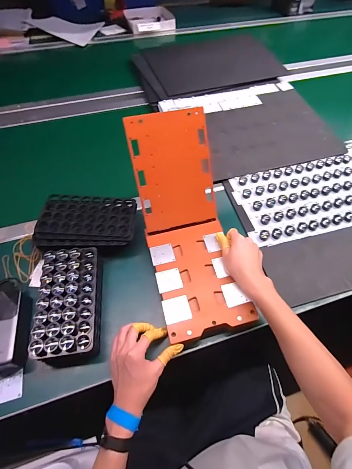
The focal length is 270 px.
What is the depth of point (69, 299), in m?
0.471
